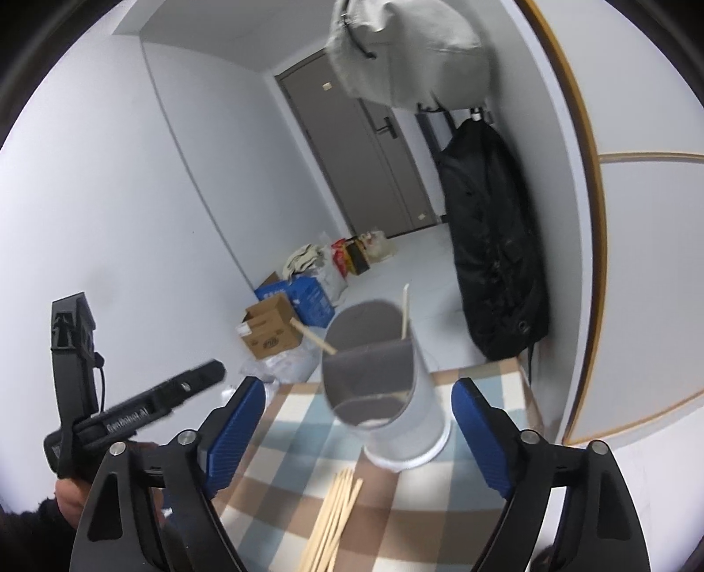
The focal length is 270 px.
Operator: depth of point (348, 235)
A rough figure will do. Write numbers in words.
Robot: One hundred eight inches.
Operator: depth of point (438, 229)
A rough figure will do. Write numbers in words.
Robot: Ninety inches.
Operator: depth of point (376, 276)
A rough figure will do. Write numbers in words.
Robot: Seventy-six inches.
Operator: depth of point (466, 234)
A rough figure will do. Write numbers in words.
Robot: Fifteen inches.
